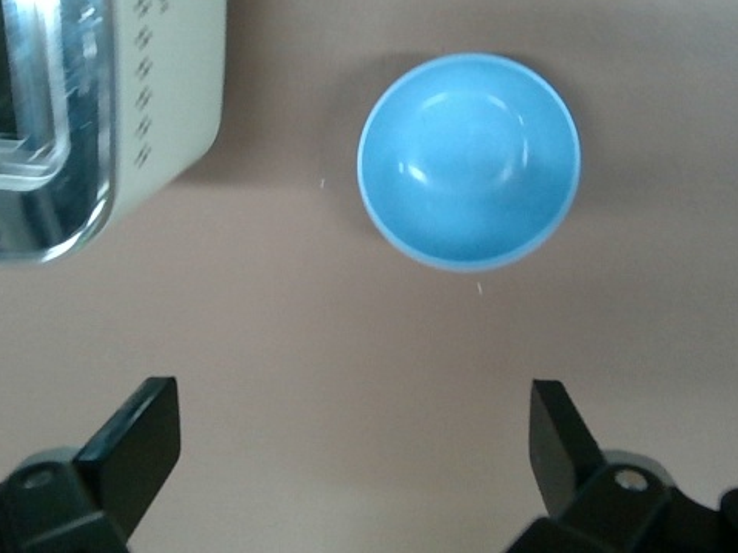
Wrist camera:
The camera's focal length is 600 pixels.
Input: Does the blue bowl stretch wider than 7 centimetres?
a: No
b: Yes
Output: b
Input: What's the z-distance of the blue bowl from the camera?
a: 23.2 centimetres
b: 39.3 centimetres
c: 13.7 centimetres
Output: b
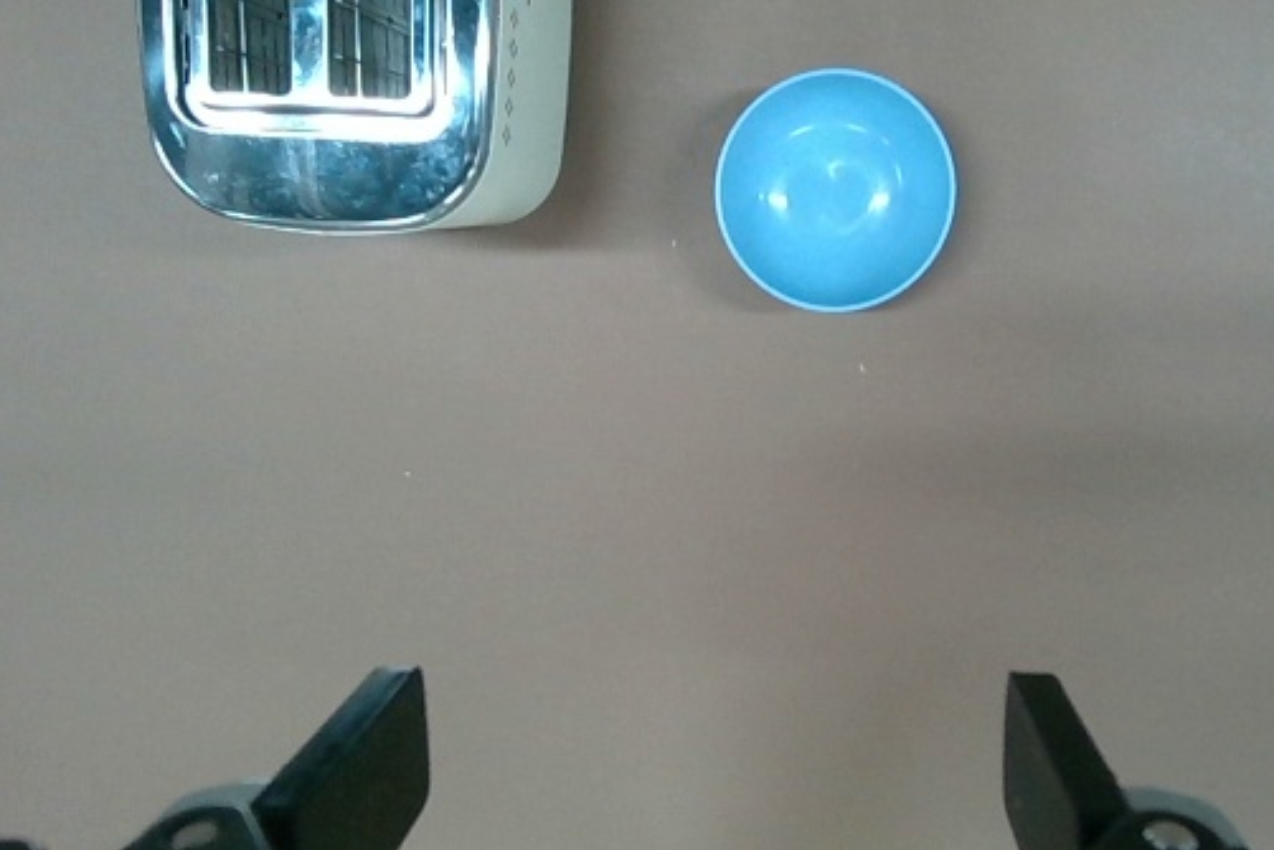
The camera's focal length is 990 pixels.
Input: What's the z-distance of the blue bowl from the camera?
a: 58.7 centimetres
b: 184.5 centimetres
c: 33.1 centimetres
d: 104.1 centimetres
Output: a
